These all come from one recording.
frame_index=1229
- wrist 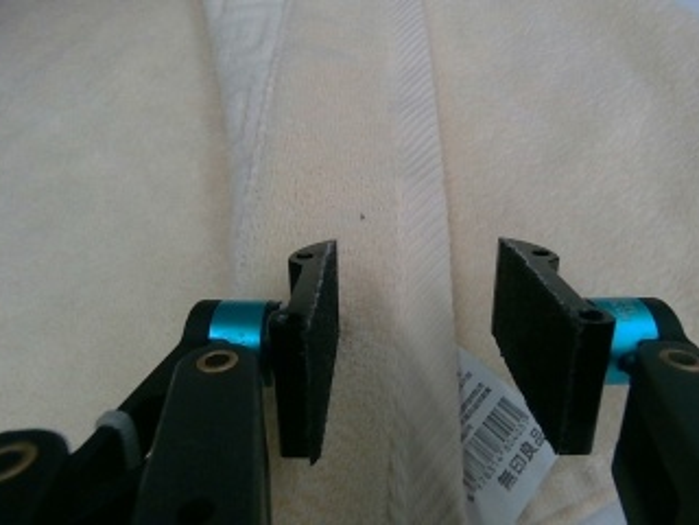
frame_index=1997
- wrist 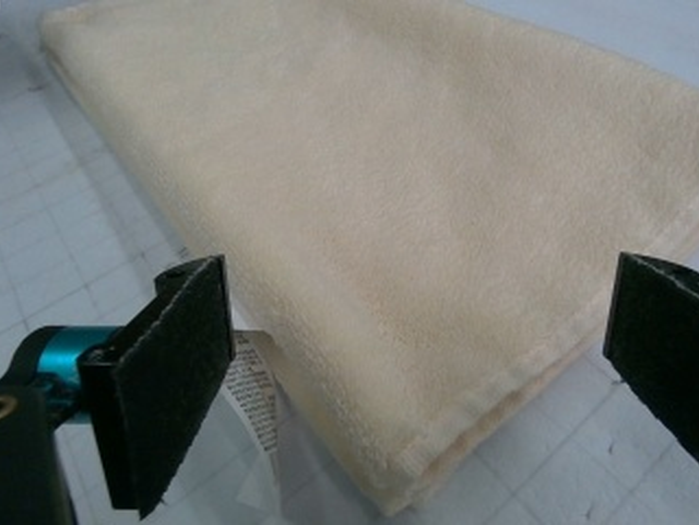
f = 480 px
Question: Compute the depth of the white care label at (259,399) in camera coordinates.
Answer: 5.5 inches

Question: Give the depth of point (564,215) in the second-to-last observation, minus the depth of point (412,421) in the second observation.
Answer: 1.0 inches

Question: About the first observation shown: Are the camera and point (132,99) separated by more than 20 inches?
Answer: no

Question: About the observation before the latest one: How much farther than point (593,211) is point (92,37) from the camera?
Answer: 4.2 inches

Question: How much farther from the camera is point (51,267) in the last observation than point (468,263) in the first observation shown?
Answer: 2.6 inches

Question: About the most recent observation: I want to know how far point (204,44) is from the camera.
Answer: 10.0 inches

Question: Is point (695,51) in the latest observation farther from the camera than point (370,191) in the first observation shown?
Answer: yes

